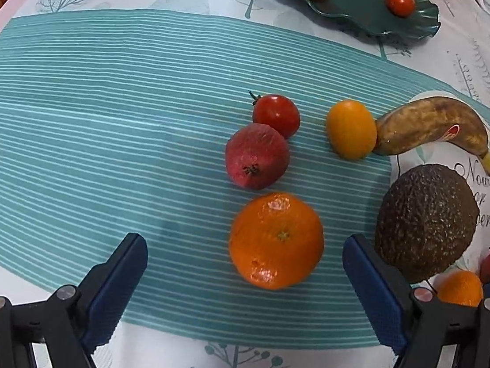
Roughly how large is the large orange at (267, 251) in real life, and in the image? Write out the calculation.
Real size ≈ 4.4 cm
Endpoints: (246, 280), (304, 203)
Apparent size = √((304 - 246)² + (280 - 203)²) = 96 px
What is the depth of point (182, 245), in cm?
14.0
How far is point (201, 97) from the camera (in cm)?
17.4
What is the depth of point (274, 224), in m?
0.115
